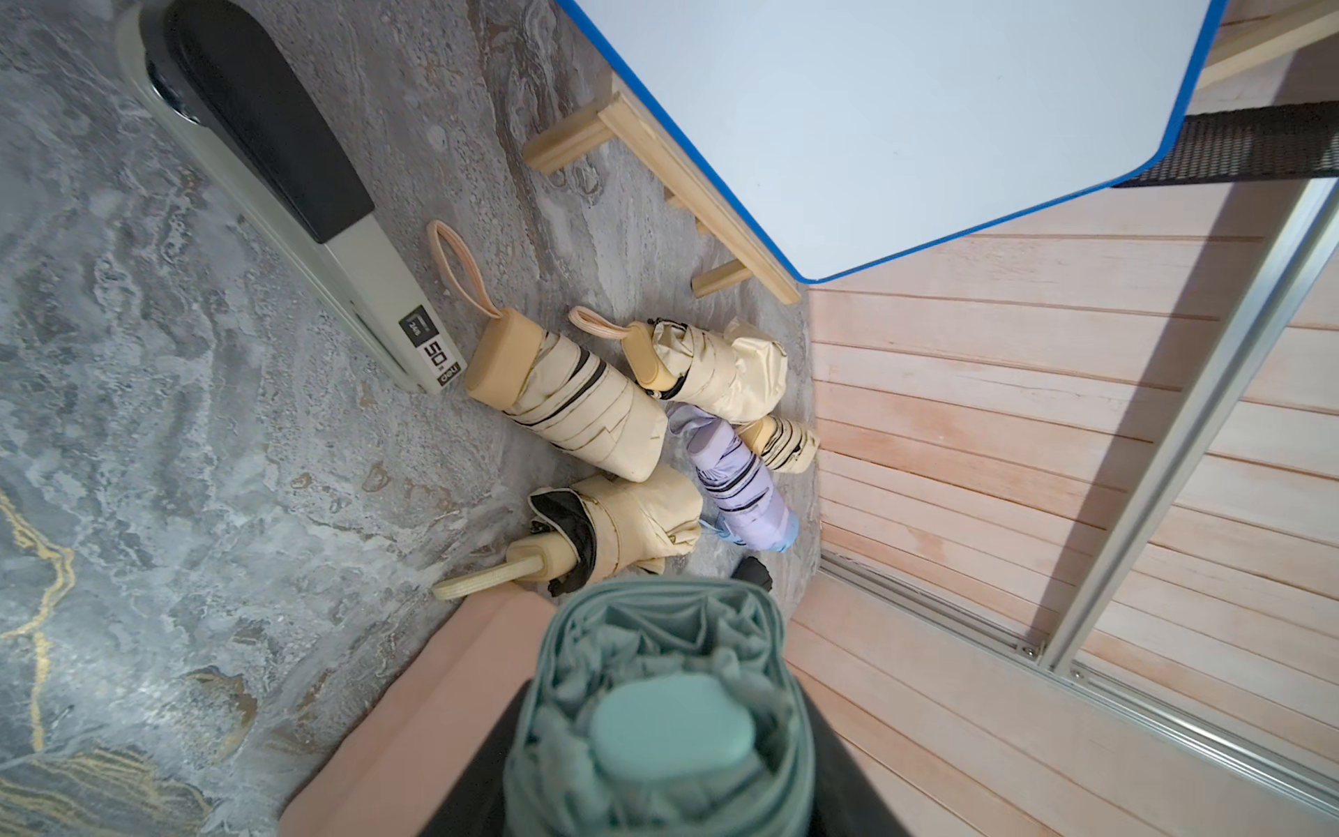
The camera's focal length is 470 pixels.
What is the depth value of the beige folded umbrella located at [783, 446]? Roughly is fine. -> 542 millimeters
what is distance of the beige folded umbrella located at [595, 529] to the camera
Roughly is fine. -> 321 millimeters
